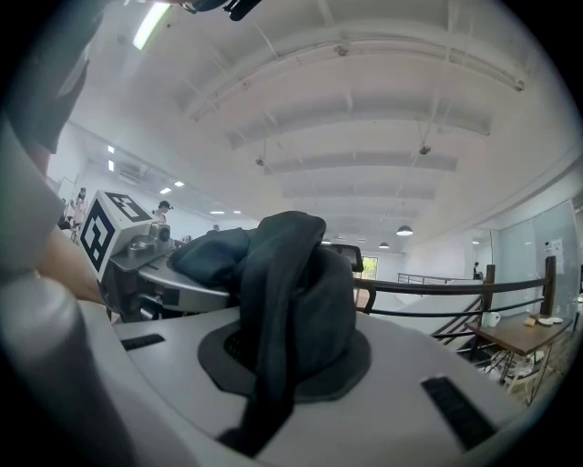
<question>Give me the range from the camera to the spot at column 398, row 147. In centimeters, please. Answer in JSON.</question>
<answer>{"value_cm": 241.3}</answer>
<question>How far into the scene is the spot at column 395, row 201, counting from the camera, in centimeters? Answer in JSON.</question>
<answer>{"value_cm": 418.2}</answer>
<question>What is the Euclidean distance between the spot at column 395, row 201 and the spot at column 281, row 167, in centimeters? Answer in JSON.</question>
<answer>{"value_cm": 416.0}</answer>
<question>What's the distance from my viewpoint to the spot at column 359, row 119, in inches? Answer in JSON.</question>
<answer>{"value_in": 77.2}</answer>
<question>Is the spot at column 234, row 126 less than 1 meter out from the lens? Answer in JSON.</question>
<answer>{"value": false}</answer>
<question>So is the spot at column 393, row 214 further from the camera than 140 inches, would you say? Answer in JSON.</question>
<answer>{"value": true}</answer>
